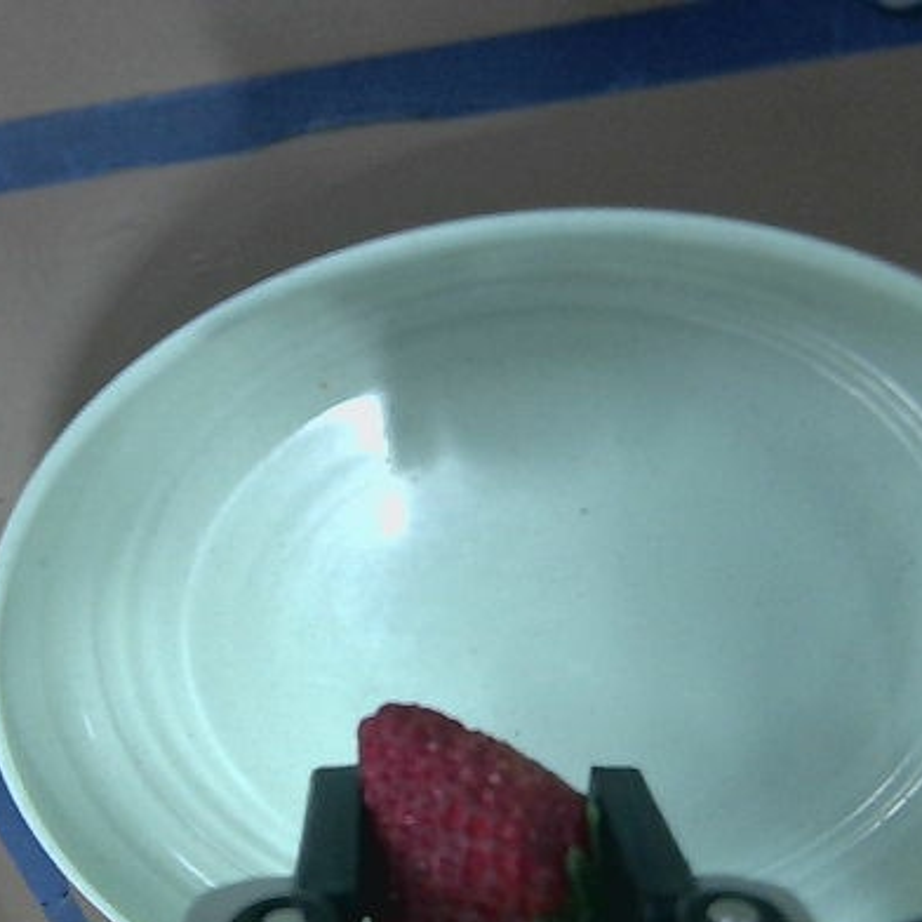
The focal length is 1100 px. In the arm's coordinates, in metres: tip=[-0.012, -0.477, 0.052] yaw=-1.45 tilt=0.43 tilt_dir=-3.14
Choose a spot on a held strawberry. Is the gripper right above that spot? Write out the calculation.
Held strawberry: at (459, 876)
Going straight down, the gripper lands at: (480, 828)
Offset right in the image ≈ -0.002 m
Offset up in the image ≈ 0.015 m, after correcting for the viewing angle (in raw pixels, the point is below the landing spot)
Image right, in the arm's axes = (cos(yaw), sin(yaw)) = (cos(-1.45), sin(-1.45)) = (0.121, -0.993)
Image up, in the arm's axes = (-sin(yaw), cos(yaw)) = (0.993, 0.121)
Move = offset right × image right + offset up × image up = -0.002 × (0.121, -0.993) + 0.015 × (0.993, 0.121) = (0.015, 0.004) m
Target = tip + move = (-0.012, -0.477) + (0.015, 0.004) = (0.003, -0.473) m
Distance to move = √(0.015² + 0.004²) = 0.016 m
Lined up (within 0.02 m)? 0.016 < 0.02, so yes
